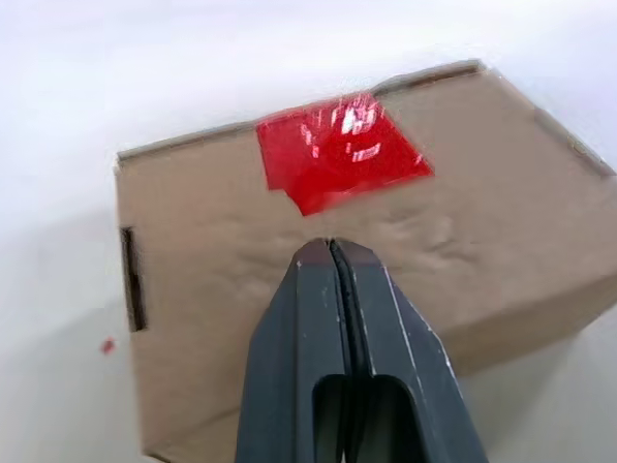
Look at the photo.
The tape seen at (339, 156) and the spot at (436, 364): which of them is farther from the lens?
tape seen at (339, 156)
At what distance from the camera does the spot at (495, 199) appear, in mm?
114
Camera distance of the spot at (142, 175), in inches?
5
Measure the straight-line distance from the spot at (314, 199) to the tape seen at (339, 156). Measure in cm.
2
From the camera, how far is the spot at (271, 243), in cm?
11
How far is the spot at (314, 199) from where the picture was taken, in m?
0.12
